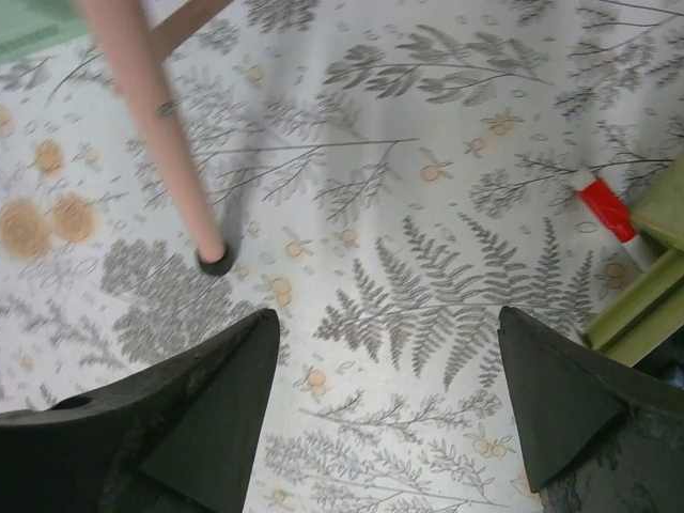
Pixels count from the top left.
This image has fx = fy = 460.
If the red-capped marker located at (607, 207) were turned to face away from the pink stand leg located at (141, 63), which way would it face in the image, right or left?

right

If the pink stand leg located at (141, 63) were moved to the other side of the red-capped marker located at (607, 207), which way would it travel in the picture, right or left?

right

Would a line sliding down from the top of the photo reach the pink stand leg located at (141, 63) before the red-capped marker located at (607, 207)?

yes

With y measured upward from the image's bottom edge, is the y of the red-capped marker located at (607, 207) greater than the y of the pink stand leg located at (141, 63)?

no

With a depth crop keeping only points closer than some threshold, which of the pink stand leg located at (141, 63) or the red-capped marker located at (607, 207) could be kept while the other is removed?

the pink stand leg

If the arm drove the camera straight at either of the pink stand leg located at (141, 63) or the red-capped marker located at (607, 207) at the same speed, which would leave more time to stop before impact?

the red-capped marker

